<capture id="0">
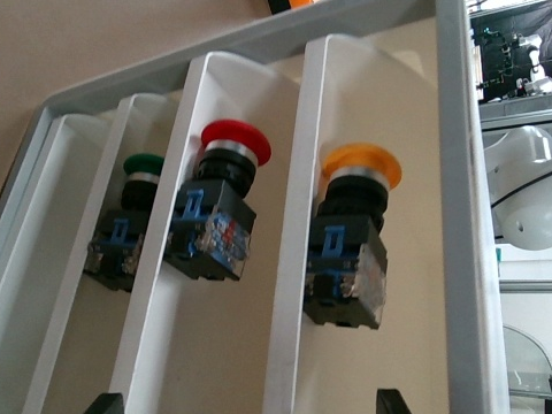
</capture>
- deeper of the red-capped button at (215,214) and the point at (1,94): The point at (1,94).
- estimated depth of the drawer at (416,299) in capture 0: 19.1 cm.
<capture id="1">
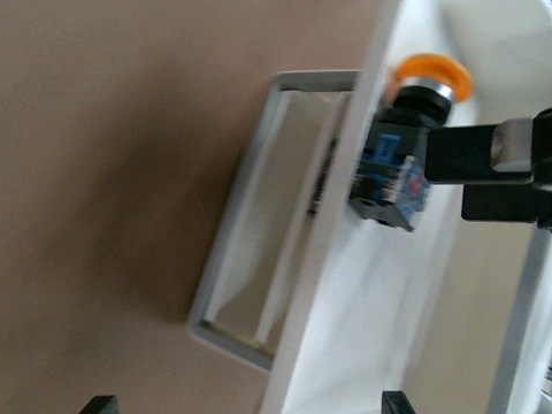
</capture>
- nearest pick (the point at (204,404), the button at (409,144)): The button at (409,144).
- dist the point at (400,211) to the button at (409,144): 4.2 cm.
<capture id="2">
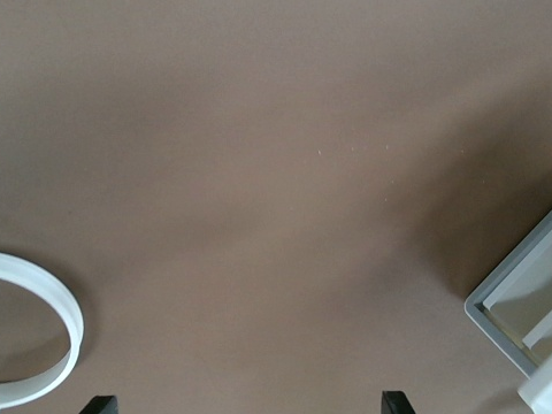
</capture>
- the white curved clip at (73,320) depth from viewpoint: 39.7 cm.
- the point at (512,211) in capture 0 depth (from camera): 71.5 cm.
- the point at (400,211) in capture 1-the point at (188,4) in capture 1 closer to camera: The point at (400,211) in capture 1.
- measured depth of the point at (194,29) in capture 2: 33.4 cm.
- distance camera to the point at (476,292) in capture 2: 48.8 cm.
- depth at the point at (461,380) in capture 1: 31.3 cm.
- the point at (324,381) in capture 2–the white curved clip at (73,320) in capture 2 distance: 28.8 cm.
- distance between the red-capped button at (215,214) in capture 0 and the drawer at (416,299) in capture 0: 9.6 cm.
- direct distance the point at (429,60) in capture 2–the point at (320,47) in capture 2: 9.6 cm.
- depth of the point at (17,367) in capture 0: 25.8 cm.
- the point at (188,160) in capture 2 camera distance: 37.3 cm.
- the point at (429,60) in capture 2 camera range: 37.8 cm.
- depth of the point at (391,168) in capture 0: 20.0 cm.
